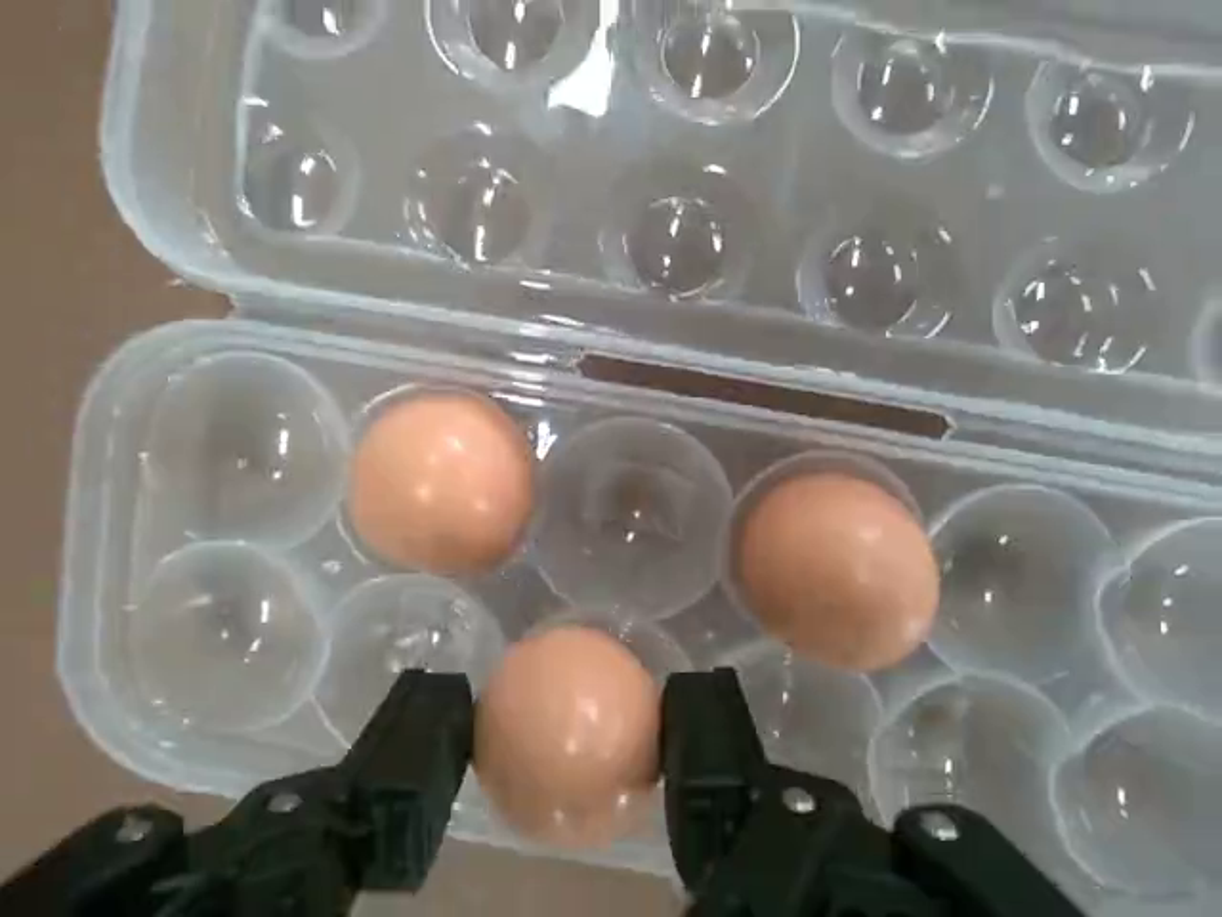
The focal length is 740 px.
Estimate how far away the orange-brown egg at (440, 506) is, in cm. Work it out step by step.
Real size: about 4.0 cm
Edges: (440, 392), (440, 574)
Size in the image = 574 - 392 = 182 px
Depth = focal length * real size / size in the image = 740 * 4.0 / 182 = 16.3 cm
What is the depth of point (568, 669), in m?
0.13
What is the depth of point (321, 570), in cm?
18.5
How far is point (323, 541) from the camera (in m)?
0.18
